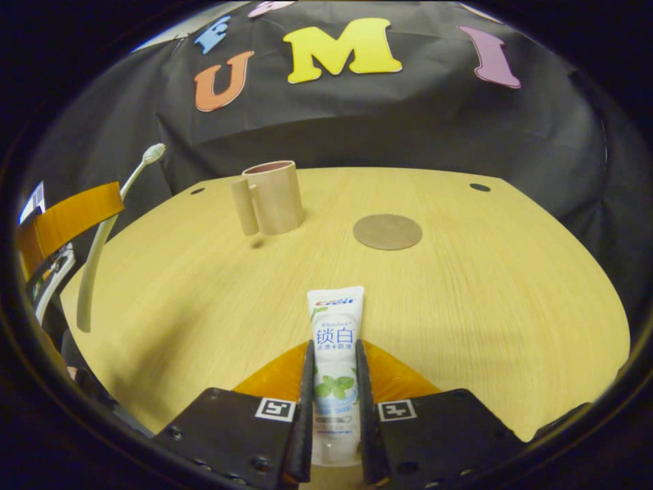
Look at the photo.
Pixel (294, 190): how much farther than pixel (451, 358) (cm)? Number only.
17.9
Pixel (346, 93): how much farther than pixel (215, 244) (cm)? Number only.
18.2
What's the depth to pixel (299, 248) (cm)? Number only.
27.2
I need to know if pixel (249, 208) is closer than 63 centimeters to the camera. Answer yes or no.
yes
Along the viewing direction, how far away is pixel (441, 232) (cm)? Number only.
27.0
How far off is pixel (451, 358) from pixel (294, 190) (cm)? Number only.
29.0
